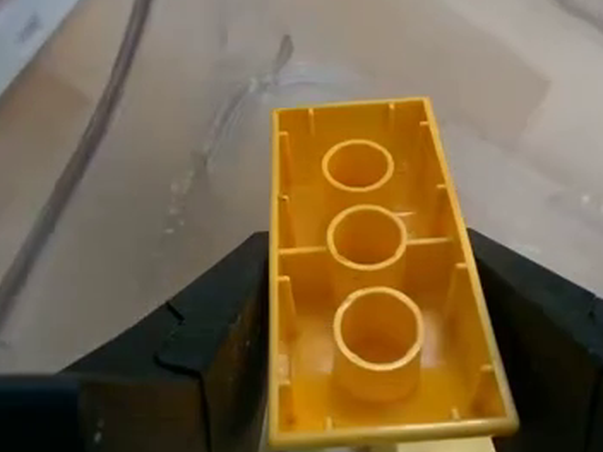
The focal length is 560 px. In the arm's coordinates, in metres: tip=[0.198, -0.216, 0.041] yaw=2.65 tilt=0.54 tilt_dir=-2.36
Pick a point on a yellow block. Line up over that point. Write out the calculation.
Yellow block: at (376, 300)
Going straight down, the gripper lands at: (374, 263)
Gap right in the picture ~ -0.006 m
Gap up in the picture ~ -0.006 m
Picture right, in the arm's axes = (cos(yaw), sin(yaw)) = (cos(2.65), sin(2.65)) = (-0.882, 0.472)
Picture up, in the arm's axes = (-sin(yaw), cos(yaw)) = (-0.472, -0.882)
Move = gap right * picture right + gap up * picture up = -0.006 * (-0.882, 0.472) + (-0.006) * (-0.472, -0.882) = (0.008, 0.002) m
Target = tip + move = (0.198, -0.216) + (0.008, 0.002) = (0.206, -0.214) m
Length of the move = sqrt(0.008**2 + 0.002**2) = 0.008 m
Lined up before moving (within 0.02 m)? 0.008 < 0.02, so yes
